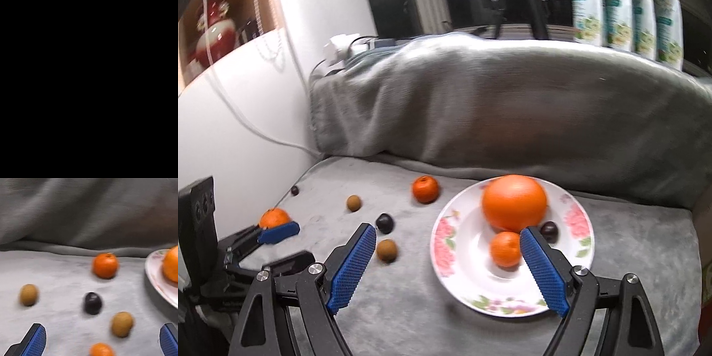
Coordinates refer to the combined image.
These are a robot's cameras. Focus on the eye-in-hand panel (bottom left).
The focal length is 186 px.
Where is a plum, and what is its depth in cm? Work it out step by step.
Location: (92, 303)
Edges: (90, 314), (95, 292)
Span in pixels = sqrt((95 - 90)^2 + (314 - 292)^2) = 23 px
Real span: about 2.9 cm
Depth = focal length * real span / span in pixels = 186 * 2.9 / 23 = 23.5 cm
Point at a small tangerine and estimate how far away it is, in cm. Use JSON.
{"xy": [102, 355], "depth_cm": 17.6}
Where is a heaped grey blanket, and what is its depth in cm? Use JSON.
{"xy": [76, 190], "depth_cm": 25.8}
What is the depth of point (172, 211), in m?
0.312
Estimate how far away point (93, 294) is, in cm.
23.7
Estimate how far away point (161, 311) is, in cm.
25.9
